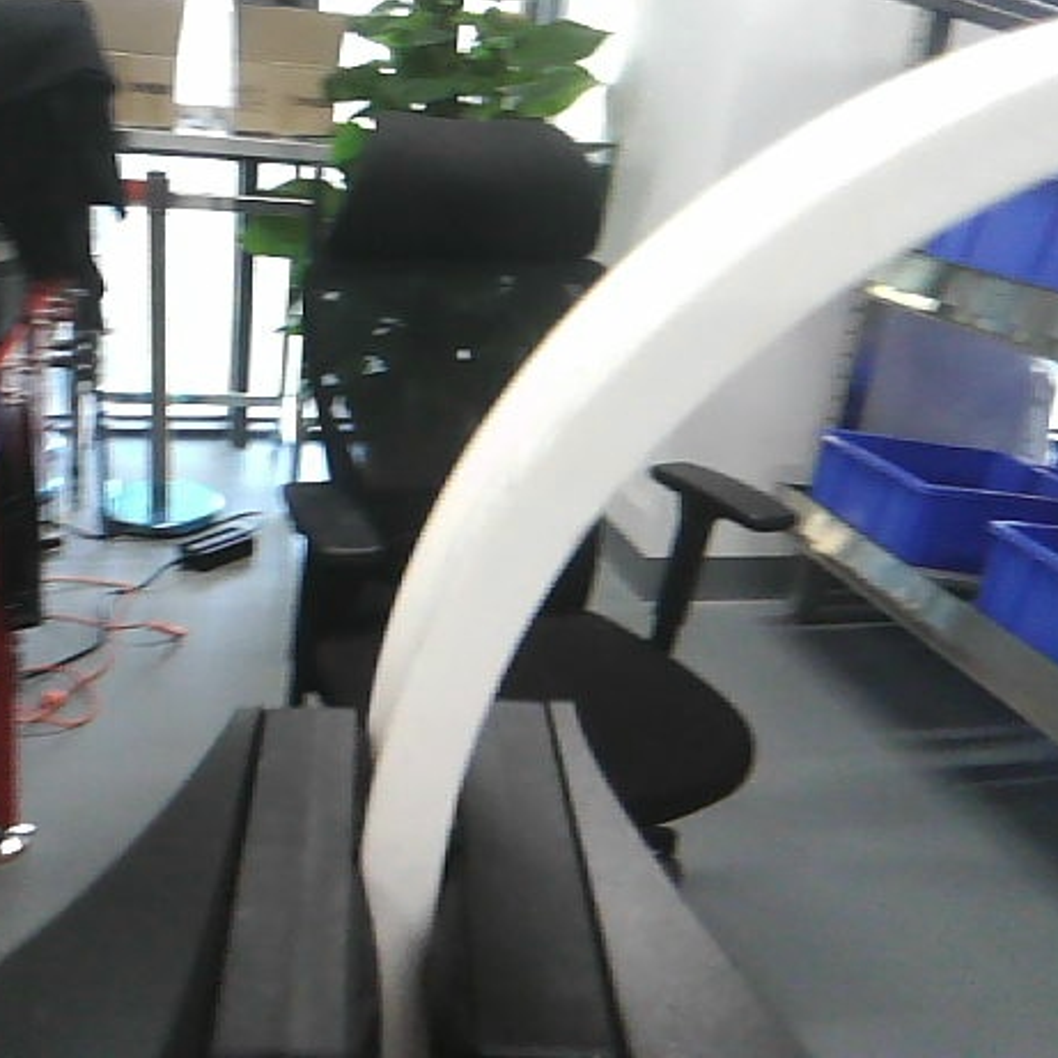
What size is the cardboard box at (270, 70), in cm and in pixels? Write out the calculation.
Actual size: about 19.1 cm
Endpoints: (238, 68), (328, 74)
Size in the image = sqrt((328 - 238)^2 + (74 - 68)^2) = 90 px
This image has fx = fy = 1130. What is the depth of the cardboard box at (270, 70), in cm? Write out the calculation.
Distance = focal length * actual size / size in the image = 1130 * 19.1 / 90 = 239.8 cm
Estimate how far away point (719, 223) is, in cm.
8.0
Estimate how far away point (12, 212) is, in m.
1.680
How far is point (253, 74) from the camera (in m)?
2.437
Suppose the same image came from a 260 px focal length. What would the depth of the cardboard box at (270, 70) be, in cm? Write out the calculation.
Distance = focal length * actual size / size in the image = 260 * 19.1 / 90 = 55.2 cm
